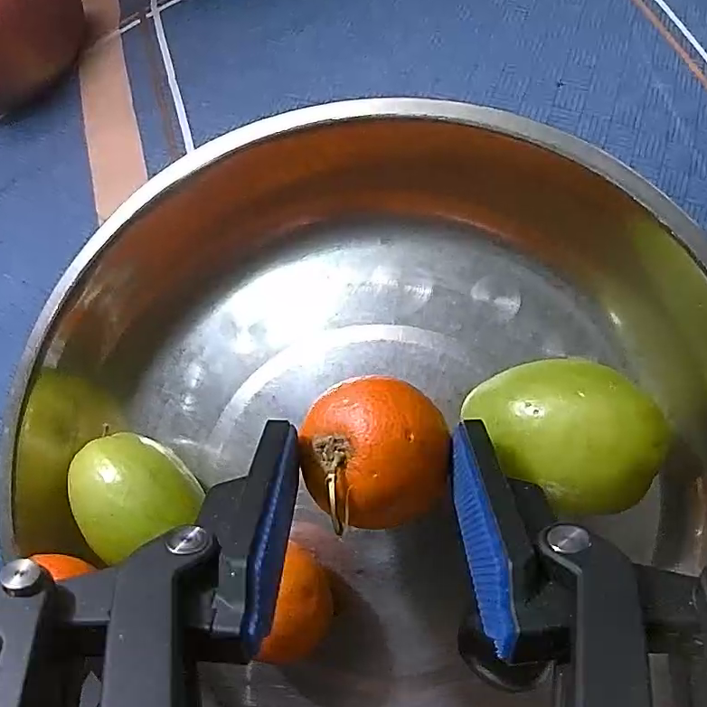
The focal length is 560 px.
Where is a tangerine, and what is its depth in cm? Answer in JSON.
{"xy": [372, 438], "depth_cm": 11.3}
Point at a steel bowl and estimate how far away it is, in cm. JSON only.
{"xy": [438, 246], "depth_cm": 17.1}
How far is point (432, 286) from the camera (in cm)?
17.0
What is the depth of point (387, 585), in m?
0.15
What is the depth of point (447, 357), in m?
0.16
